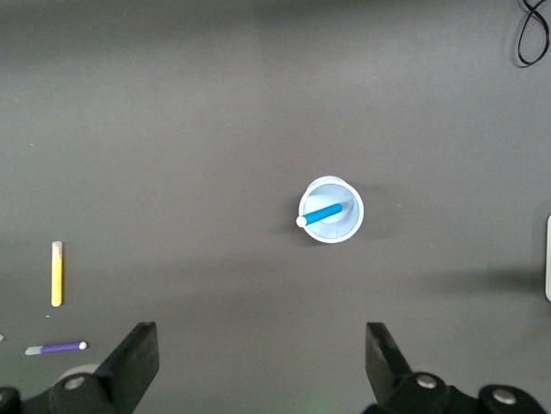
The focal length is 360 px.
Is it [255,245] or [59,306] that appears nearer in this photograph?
[255,245]

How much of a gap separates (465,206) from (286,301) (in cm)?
34.2

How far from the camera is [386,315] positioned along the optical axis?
621mm

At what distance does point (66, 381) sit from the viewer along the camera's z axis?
10.6cm

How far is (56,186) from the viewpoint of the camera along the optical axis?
2.168 ft

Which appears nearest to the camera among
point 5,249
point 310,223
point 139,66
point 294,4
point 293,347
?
point 310,223

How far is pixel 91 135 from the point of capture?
0.633m

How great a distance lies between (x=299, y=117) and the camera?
57.8 centimetres

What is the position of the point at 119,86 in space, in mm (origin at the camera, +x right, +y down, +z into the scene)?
(-266, -205, 609)

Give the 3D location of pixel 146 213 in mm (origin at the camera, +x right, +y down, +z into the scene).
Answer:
(-234, 13, 646)

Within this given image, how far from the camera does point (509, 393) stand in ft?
0.311

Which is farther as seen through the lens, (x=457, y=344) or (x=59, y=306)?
(x=59, y=306)

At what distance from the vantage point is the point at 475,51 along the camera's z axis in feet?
1.721

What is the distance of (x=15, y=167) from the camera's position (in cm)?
66.5

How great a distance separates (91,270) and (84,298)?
63 mm

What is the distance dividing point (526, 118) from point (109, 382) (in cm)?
63.2

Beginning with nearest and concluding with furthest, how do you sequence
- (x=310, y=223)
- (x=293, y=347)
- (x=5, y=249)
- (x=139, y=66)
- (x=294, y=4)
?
1. (x=310, y=223)
2. (x=294, y=4)
3. (x=139, y=66)
4. (x=293, y=347)
5. (x=5, y=249)

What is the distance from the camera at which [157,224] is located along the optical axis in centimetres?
64.7

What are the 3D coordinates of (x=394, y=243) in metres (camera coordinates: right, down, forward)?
(0.200, 0.061, 0.595)

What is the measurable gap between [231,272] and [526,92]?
553mm

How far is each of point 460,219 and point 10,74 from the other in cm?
81.6

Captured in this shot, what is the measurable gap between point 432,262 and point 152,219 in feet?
1.621

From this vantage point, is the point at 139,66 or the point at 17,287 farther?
the point at 17,287
